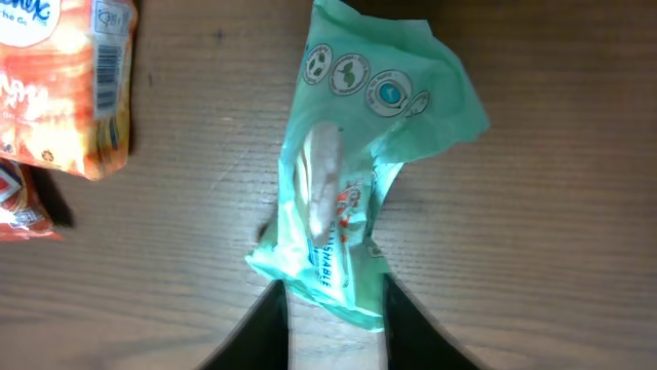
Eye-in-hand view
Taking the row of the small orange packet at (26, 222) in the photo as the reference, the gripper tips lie below it.
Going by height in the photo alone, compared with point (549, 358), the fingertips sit higher.
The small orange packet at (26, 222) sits 16.0 cm from the camera.
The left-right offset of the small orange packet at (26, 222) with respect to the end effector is 14.5 cm to the left.
